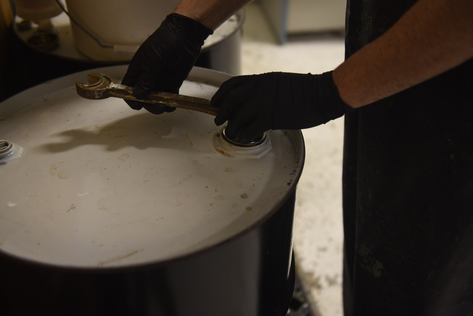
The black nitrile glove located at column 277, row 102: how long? 0.220 metres.
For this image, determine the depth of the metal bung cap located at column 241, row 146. 0.904 metres.
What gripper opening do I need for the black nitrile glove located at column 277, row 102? 0.088 metres.
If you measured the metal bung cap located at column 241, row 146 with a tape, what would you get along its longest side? 0.097 metres.
